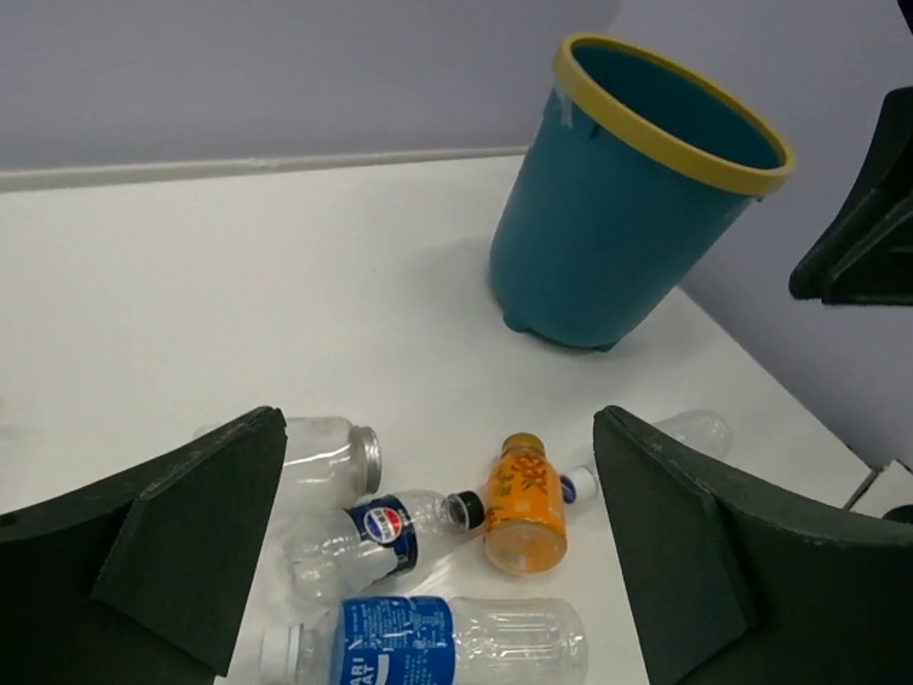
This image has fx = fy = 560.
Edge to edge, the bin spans 8.1 inches.
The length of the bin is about 12.7 inches.
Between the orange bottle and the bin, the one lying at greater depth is the bin.
